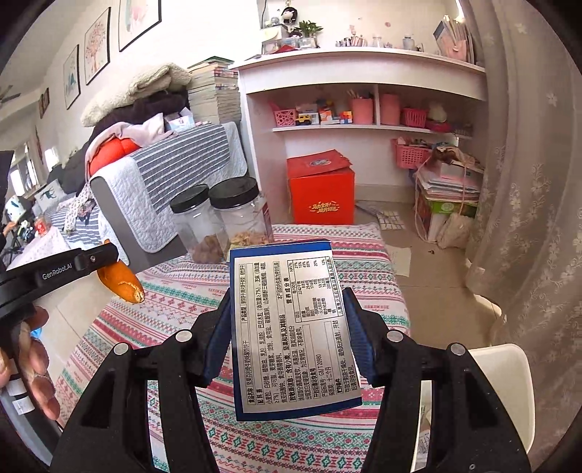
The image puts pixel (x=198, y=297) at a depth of 40cm.
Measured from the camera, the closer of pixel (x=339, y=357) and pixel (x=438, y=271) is pixel (x=339, y=357).
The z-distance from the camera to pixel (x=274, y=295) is 11cm.
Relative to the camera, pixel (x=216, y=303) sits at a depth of 38cm.
